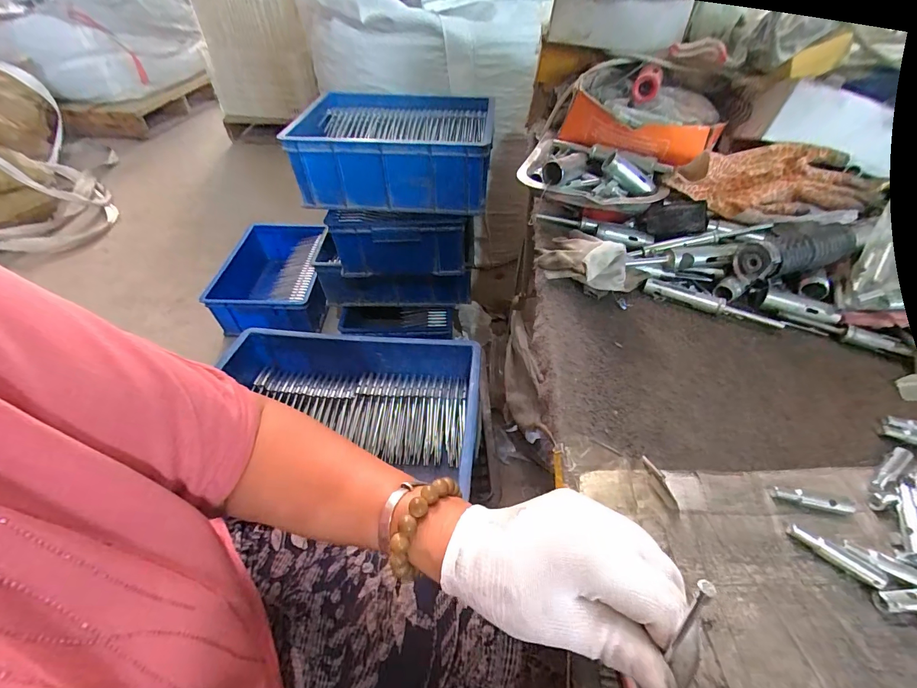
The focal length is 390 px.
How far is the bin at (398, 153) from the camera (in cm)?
84.8
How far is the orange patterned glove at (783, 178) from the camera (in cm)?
45.0
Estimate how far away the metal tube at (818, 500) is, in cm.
27.9
